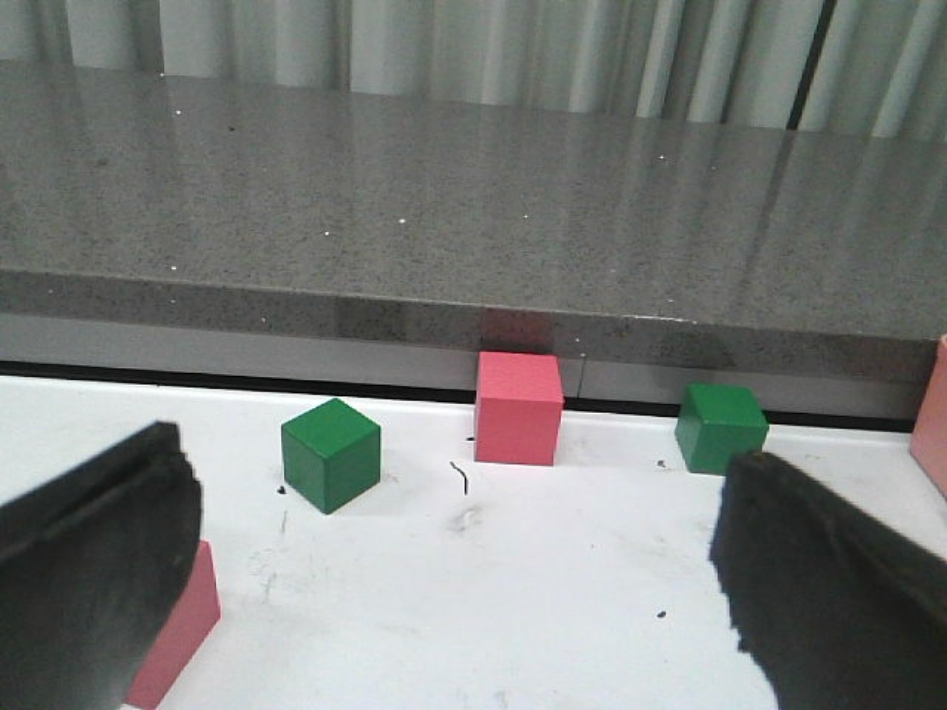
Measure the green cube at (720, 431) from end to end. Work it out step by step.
Physical size ~ 6.6 cm
Opposite edges: (716, 475), (726, 387)
Size in pixels = sqrt((726 - 716)**2 + (475 - 387)**2) = 89 px
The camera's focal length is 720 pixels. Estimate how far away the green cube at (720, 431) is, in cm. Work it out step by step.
Distance from the camera = focal length * physical size / size in pixels = 720 * 6.6 / 89 = 53.4 cm
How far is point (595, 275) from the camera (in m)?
0.60
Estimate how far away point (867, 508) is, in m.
0.53
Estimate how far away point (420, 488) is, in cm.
50.6
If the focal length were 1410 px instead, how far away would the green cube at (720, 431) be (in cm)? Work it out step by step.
Distance from the camera = focal length * physical size / size in pixels = 1410 * 6.6 / 89 = 104.6 cm
